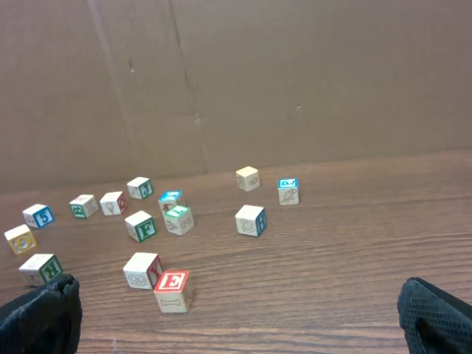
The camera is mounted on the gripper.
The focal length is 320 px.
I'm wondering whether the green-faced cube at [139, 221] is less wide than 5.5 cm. Yes.
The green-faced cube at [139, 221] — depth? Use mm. 456 mm.
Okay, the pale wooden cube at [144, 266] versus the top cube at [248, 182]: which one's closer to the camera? The pale wooden cube.
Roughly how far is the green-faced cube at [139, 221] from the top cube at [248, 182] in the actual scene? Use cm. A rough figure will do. 19 cm.
